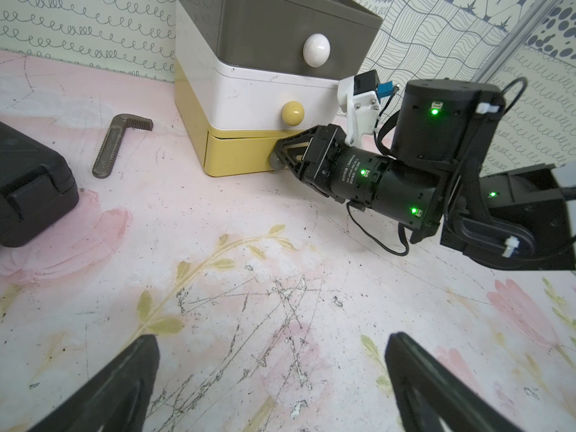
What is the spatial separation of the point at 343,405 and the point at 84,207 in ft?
1.050

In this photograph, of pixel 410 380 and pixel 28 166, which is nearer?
pixel 410 380

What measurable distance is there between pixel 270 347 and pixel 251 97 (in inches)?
9.62

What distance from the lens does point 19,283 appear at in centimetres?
19.0

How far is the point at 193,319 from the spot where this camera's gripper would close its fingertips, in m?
0.157

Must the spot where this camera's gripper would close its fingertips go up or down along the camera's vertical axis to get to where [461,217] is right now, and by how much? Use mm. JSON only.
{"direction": "up", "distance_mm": 47}

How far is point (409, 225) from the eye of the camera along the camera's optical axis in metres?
0.248

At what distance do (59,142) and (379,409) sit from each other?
0.457 m

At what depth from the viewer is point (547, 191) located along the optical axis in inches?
7.66

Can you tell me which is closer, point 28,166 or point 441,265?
point 28,166

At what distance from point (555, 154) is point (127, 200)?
0.892 meters

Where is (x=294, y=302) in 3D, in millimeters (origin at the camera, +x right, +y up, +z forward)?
(6, -89, 271)

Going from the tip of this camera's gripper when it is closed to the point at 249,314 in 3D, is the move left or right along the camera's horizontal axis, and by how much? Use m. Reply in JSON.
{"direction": "left", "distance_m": 0.034}

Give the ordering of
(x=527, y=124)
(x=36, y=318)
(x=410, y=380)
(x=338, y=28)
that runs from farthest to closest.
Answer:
(x=527, y=124), (x=338, y=28), (x=36, y=318), (x=410, y=380)

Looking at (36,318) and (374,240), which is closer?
(36,318)

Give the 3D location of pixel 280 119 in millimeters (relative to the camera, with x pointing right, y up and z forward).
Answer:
(-11, 115, 306)

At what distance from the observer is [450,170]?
213 millimetres

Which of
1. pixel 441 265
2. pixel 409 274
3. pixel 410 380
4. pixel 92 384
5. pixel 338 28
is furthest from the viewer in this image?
pixel 441 265

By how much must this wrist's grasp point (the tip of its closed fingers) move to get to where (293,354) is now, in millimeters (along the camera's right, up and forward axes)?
(11, -77, 142)

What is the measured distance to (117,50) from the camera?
1.390 ft

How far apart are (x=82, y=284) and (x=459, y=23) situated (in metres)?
0.858

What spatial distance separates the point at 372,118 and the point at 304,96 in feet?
0.291

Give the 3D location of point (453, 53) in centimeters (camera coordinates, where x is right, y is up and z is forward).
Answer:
(42.5, 39.5, 64.8)

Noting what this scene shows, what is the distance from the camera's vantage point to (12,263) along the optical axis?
195 millimetres

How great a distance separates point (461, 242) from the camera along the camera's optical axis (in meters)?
0.221

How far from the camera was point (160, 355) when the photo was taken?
0.198 metres

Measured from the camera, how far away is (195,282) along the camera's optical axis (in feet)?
0.804
